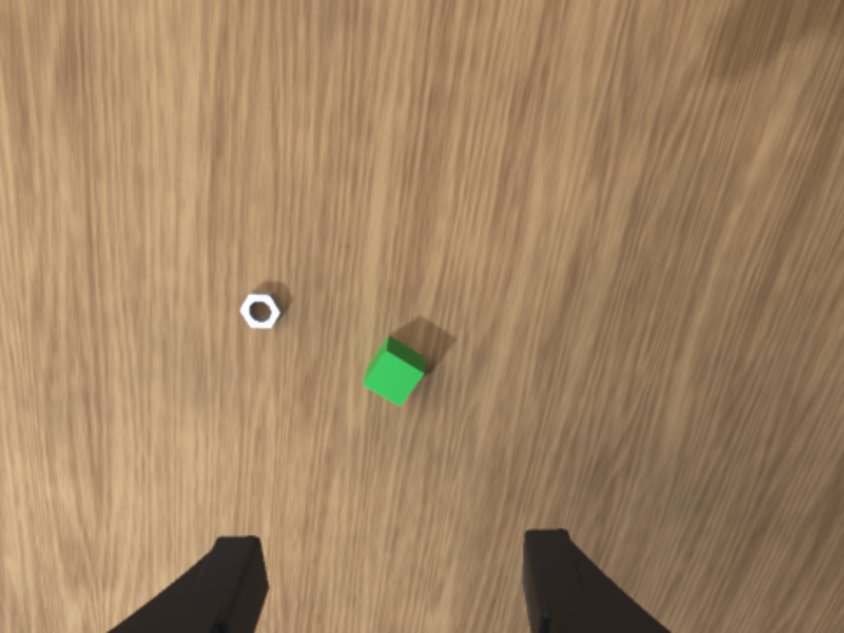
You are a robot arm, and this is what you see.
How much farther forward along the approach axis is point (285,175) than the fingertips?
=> That'd be 141 mm.
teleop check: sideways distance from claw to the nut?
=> Should be 63 mm left.
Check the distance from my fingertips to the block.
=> I'd put it at 125 mm.
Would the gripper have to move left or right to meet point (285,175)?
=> Should be left.
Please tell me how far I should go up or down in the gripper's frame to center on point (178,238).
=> Target offset 27 mm up.
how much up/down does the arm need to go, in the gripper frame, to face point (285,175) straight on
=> Estimate: 50 mm up.
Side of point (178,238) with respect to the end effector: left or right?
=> Left for point (178,238).
